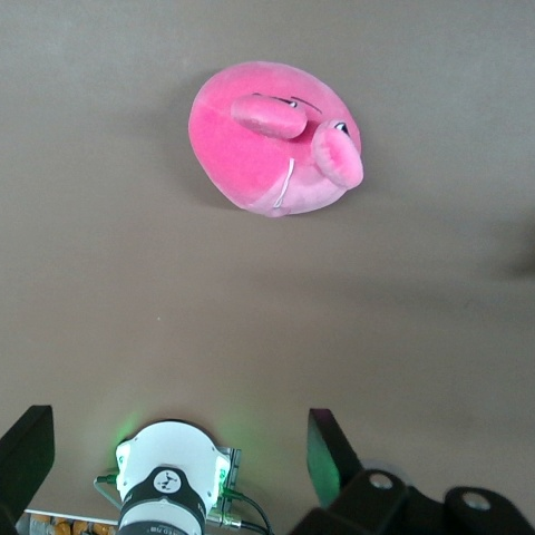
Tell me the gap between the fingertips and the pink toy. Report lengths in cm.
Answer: 29.3 cm
